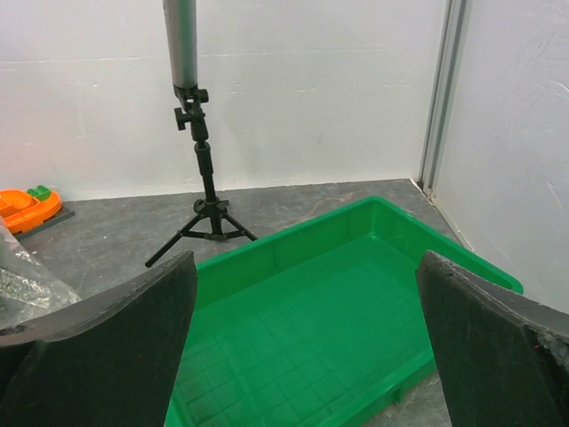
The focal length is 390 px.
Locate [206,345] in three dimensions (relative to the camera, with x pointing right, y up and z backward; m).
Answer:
(-0.085, -0.146, -0.431)

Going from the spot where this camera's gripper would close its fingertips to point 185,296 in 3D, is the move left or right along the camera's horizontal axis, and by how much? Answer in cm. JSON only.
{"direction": "left", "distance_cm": 4.3}

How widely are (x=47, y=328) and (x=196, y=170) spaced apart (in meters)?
0.67

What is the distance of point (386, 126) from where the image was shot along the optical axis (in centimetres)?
70.4

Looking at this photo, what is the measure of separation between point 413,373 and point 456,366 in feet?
0.79

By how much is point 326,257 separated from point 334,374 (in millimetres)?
182

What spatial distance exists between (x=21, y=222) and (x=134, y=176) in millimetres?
191

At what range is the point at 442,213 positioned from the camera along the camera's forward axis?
2.288ft

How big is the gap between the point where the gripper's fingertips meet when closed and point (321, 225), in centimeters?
37.5

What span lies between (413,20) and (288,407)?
593 millimetres

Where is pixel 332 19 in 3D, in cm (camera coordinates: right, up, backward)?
(7.8, 30.9, -60.6)

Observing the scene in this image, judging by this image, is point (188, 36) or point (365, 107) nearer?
point (188, 36)

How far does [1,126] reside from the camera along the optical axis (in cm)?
67.6

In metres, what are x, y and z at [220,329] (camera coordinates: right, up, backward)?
(-0.073, -0.134, -0.448)

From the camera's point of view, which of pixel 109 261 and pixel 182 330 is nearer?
pixel 182 330

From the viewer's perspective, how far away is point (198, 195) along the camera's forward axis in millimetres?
716

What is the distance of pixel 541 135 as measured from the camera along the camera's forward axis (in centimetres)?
43.1

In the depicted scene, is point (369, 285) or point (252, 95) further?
point (252, 95)

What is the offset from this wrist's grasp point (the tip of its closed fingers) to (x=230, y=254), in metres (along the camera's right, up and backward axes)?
(-0.072, -0.032, -0.317)

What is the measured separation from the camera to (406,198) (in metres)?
0.67

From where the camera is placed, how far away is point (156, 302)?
0.371 feet

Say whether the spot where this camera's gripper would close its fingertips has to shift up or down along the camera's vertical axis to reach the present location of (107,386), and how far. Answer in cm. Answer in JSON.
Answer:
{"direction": "down", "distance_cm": 2.1}

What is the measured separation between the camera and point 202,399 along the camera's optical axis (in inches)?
14.90

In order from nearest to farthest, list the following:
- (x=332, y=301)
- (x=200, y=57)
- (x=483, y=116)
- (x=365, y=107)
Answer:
(x=332, y=301) < (x=483, y=116) < (x=200, y=57) < (x=365, y=107)

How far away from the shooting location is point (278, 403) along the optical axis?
0.37 meters

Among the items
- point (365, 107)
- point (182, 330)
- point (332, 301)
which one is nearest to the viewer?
point (182, 330)

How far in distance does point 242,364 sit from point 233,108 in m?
0.44
